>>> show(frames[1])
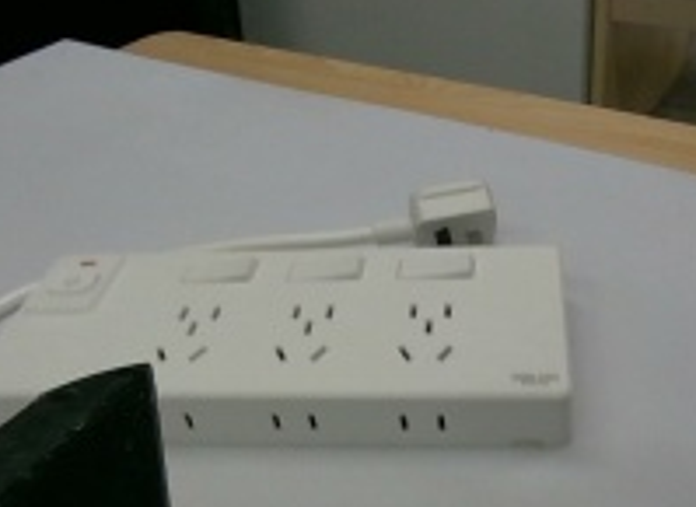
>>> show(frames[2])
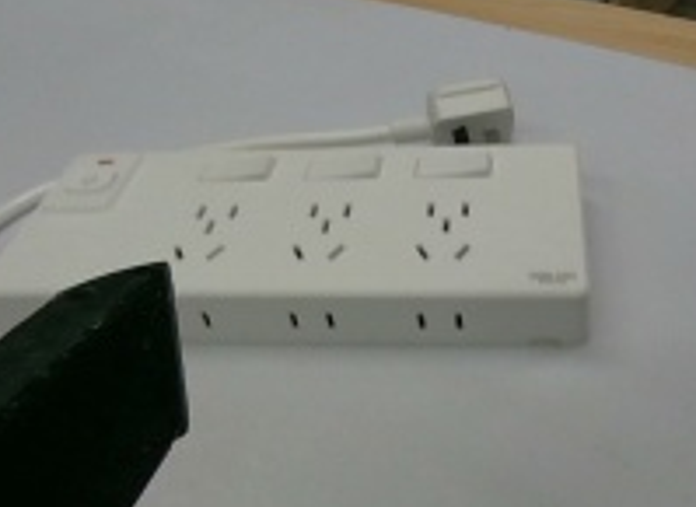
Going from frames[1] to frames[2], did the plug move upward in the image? yes
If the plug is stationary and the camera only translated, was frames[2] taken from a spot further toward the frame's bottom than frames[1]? yes
